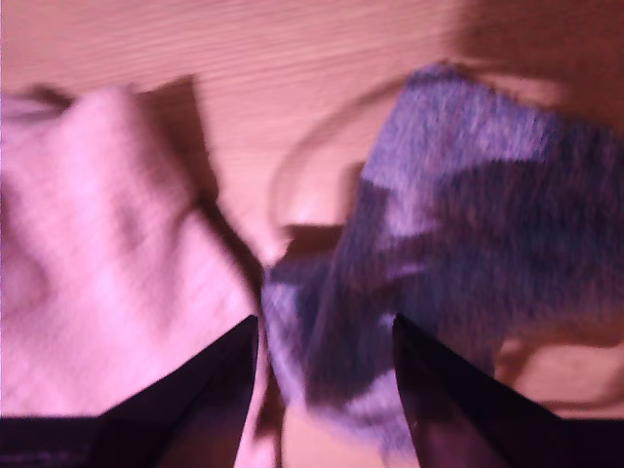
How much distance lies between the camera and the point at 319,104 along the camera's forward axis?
18.2cm

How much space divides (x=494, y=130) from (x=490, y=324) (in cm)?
6.5

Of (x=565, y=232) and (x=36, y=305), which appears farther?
(x=36, y=305)

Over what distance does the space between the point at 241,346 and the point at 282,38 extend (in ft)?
0.431

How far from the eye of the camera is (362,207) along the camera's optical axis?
149 mm

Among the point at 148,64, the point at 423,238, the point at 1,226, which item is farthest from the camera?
the point at 148,64

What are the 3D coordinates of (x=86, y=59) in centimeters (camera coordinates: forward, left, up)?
(20.1, 10.5, 8.0)

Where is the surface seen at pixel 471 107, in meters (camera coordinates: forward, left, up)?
(0.151, -0.052, 0.044)

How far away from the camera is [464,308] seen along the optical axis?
14.4 cm

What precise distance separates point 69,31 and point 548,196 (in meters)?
0.213

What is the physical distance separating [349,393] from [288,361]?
0.024 meters

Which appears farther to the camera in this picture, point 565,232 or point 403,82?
point 403,82

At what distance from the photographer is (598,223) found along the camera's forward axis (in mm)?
146

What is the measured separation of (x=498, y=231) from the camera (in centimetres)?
14.7

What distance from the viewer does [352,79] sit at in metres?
0.178

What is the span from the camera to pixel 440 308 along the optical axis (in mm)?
144

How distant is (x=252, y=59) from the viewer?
7.30 inches

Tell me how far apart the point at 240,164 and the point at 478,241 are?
103 mm

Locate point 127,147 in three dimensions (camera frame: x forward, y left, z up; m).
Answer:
(0.160, 0.069, 0.032)

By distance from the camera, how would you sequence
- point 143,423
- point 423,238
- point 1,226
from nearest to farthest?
point 143,423, point 423,238, point 1,226

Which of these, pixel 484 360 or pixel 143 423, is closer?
pixel 143 423

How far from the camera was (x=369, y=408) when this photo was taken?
147mm

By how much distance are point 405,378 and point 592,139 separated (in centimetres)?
10.2
